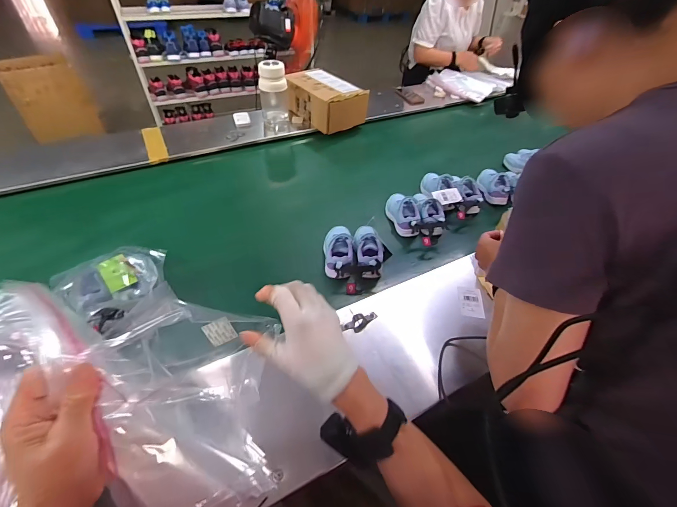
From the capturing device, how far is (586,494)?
366mm

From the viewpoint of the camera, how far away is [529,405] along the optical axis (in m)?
0.361

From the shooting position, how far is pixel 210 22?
1921 mm

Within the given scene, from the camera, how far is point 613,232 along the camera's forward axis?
0.825 feet

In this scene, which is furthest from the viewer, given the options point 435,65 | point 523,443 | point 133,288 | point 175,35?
point 175,35

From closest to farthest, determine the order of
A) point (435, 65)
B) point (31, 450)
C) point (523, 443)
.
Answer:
point (31, 450), point (523, 443), point (435, 65)

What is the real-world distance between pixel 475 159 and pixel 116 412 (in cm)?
109.0

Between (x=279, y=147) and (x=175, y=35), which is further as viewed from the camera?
(x=175, y=35)

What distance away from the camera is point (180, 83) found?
2.055 meters

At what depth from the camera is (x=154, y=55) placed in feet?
6.292

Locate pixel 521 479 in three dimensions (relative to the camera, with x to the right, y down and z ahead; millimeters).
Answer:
(250, 308, 438)

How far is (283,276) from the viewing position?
80.1 centimetres

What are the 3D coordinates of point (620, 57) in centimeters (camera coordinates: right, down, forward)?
(27.7, -19.2, 31.6)

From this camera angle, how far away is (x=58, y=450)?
236mm

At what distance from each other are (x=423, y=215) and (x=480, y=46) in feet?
4.704

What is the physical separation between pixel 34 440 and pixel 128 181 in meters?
0.879

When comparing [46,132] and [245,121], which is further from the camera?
[46,132]

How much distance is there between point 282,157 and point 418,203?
1.769ft

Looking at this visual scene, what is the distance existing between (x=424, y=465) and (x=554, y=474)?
0.612ft

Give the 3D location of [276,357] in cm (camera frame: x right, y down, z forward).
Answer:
(-7.0, 11.7, 36.3)

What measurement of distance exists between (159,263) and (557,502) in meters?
0.805

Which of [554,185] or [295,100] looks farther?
[295,100]

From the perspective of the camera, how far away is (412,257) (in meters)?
0.822
